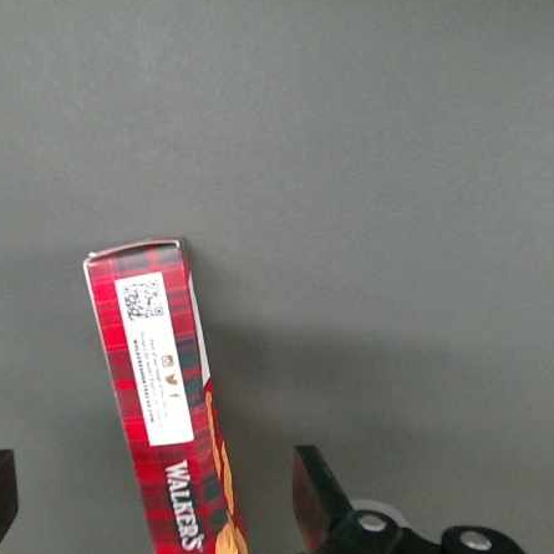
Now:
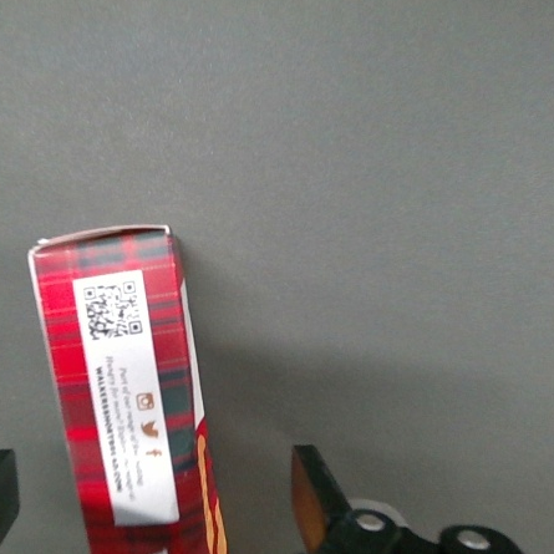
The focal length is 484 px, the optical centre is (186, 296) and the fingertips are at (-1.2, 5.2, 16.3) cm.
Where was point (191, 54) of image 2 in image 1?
[189, 90]
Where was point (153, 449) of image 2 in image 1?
[174, 393]
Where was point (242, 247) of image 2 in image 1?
[235, 243]
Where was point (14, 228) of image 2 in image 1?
[54, 235]
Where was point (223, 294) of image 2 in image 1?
[221, 280]
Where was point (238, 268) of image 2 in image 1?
[232, 259]
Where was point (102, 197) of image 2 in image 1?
[123, 208]
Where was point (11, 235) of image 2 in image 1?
[52, 241]
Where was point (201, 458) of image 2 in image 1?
[208, 405]
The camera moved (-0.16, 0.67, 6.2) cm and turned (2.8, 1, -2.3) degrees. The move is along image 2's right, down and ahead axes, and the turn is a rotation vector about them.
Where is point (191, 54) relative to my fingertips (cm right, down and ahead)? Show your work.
Match in image 1: (189, 90)
Lens distortion: small
With the camera's turn undone = (189, 90) rotated by (-2.8, -1, 2.3) degrees = (188, 118)
Parallax in y = 118 - 54 = 64 px
Pixels from centre = 118 - 296 = -178 px
Depth = (focal length × move down - pixels from centre × move ahead) / parallax = (484 × 0.67 - (-178) × 6.2) / 64 = (324.28 - (-1103.6)) / 64 = 1427.88 / 64 = 22.3 cm
Right of the camera = (x - centre x) × depth / focal length = (191 - 186) × 22.3 / 484 = 0.2 cm
Down from the camera = (y - centre y) × depth / focal length = (54 - 296) × 22.3 / 484 = -11.2 cm
From the fingertips = (right, down, depth) - fingertips = (0.2, -11.2, 22.3) - (-1.2, 5.2, 16.3) = (1.4, -16.4, 6.0) cm
Between the fingers? no
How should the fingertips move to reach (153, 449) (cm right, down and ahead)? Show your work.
Match in image 1: (174, 393)
Lens distortion: small
With the camera's turn undone = (174, 393) rotated by (-2.8, -1, 2.3) degrees = (161, 417)
Parallax in y = 417 - 449 = -32 px
Pixels from centre = 417 - 296 = 121 px
Depth = (focal length × move down - pixels from centre × move ahead) / parallax = (484 × 0.67 - 121 × 6.2) / (-32) = (324.28 - 750.2) / (-32) = -425.92 / (-32) = 13.3 cm
Right of the camera = (x - centre x) × depth / focal length = (153 - 186) × 13.3 / 484 = -0.9 cm
Down from the camera = (y - centre y) × depth / focal length = (449 - 296) × 13.3 / 484 = 4.2 cm
From the fingertips = (right, down, depth) - fingertips = (-0.9, 4.2, 13.3) - (-1.2, 5.2, 16.3) = (0.3, -1.0, -3.0) cm
Between the fingers? maybe
